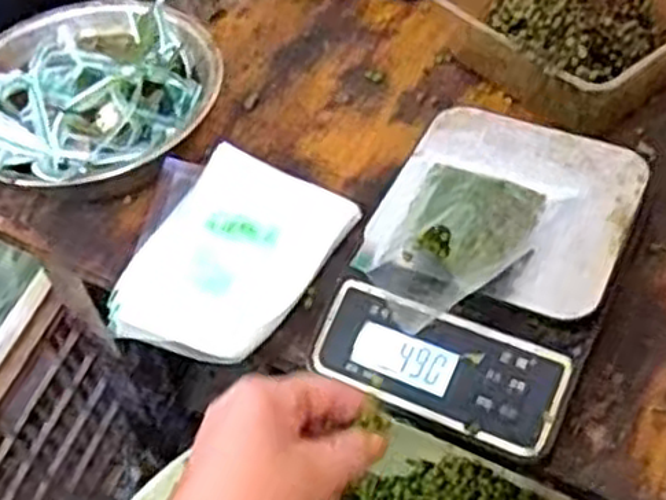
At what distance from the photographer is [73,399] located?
88.4 cm

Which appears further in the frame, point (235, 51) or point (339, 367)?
point (235, 51)

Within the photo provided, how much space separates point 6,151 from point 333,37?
282mm

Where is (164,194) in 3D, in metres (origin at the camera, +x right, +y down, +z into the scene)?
(-0.117, -0.039, 0.632)

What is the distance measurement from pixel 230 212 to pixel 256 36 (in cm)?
21.0

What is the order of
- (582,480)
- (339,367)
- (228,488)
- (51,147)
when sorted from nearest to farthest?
(228,488) → (582,480) → (339,367) → (51,147)

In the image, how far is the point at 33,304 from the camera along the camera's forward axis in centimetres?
76.5

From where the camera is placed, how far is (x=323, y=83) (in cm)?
71.3

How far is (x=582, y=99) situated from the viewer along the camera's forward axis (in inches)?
24.36

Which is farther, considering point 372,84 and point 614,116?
point 372,84

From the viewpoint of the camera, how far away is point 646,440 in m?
0.49

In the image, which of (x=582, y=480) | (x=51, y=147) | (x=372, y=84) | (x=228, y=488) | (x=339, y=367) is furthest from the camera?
(x=372, y=84)

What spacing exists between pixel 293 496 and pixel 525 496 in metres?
0.26

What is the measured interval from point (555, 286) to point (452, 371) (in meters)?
0.08

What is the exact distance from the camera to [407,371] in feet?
1.70

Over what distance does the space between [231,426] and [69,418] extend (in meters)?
0.54

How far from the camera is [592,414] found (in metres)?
0.51

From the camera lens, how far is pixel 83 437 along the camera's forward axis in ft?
3.01

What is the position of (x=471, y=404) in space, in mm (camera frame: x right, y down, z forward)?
(77, 86, 499)

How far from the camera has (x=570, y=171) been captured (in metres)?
0.56

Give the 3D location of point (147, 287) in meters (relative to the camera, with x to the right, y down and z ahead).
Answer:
(-0.119, 0.024, 0.583)

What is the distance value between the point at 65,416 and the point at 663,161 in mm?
594
